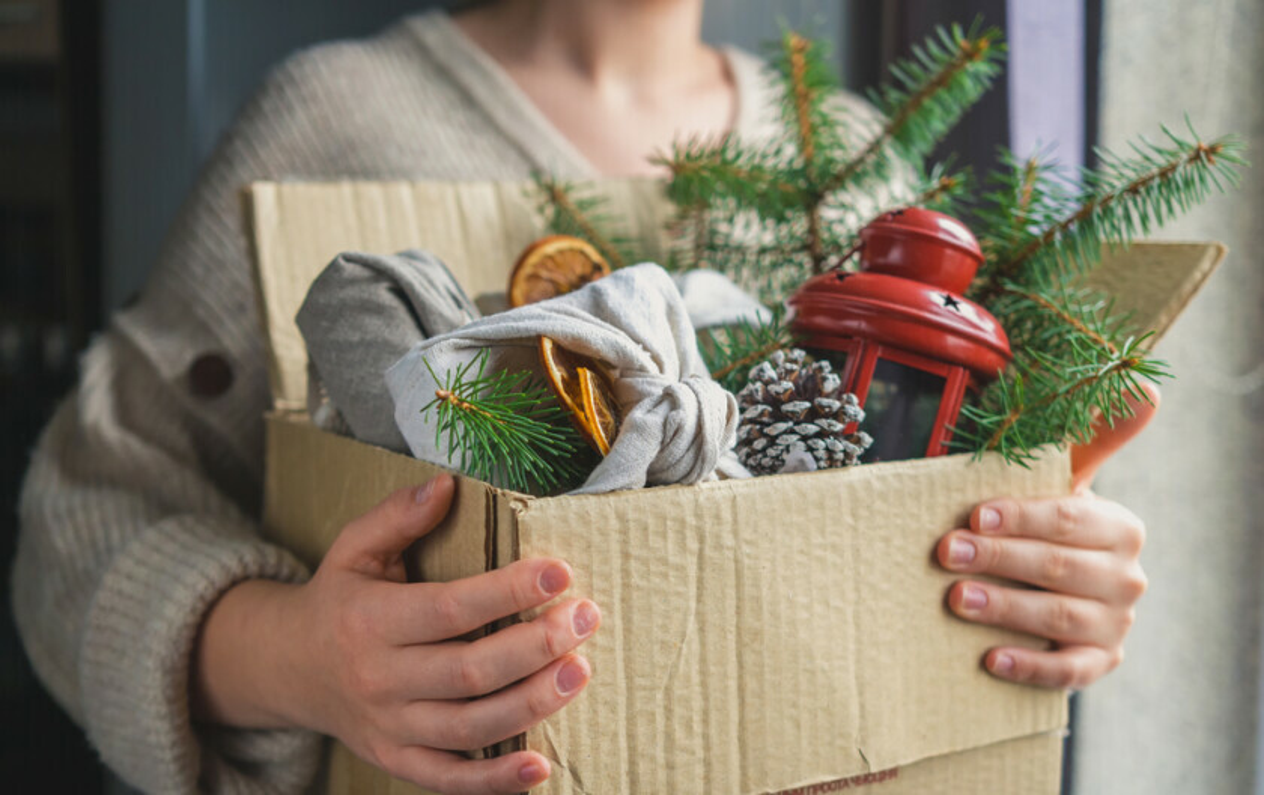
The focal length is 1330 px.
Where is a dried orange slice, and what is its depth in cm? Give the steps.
Pixel: (583, 393)
Edge pixels: (548, 338), (613, 443)
Size in pixels = √((613 − 548)² + (443 − 338)²) = 123 px
Real size ≈ 5.1 cm
Depth = focal length × real size ÷ size in pixels = 1330 × 5.1 ÷ 123 = 55.1 cm
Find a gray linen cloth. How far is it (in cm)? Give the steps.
Pixel: (634, 360)
Edge pixels: (414, 348), (736, 402)
Size in pixels = √((736 − 414)² + (402 − 348)²) = 326 px
Real size ≈ 13.8 cm
Depth = focal length × real size ÷ size in pixels = 1330 × 13.8 ÷ 326 = 56.3 cm
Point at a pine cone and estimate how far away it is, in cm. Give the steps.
Pixel: (798, 416)
Edge pixels: (738, 398), (872, 438)
Size in pixels = √((872 − 738)² + (438 − 398)²) = 140 px
Real size ≈ 6.3 cm
Depth = focal length × real size ÷ size in pixels = 1330 × 6.3 ÷ 140 = 59.9 cm
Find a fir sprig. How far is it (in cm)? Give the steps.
Pixel: (1118, 207)
Edge pixels: (977, 291), (1239, 140)
Size in pixels = √((1239 − 977)² + (291 − 140)²) = 302 px
Real size ≈ 16.0 cm
Depth = focal length × real size ÷ size in pixels = 1330 × 16.0 ÷ 302 = 70.5 cm
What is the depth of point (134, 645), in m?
0.76
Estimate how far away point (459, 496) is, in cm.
55.6
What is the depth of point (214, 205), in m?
0.93
